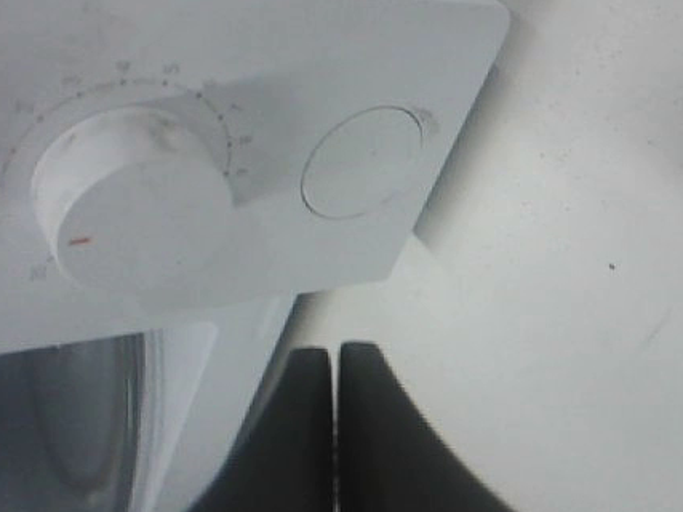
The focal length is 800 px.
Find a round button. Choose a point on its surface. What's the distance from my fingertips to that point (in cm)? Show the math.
Where the fingertips would meet: at (317, 404), depth ≈ 12.0 cm
Round button: at (363, 162), depth ≈ 18.9 cm
Ahead = object depth - fingertip depth = 18.9 - 12.0 = 6.9 cm
Right of the fingertips ≈ 1.1 cm
Down from the fingertips ≈ -3.9 cm
Straight-line distance = √(ahead² + right² + down²) = √(6.9² + 1.1² + (-3.9)²) = 8.0 cm
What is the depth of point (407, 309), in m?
0.25
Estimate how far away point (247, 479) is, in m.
0.08
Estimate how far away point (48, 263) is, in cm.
16.9
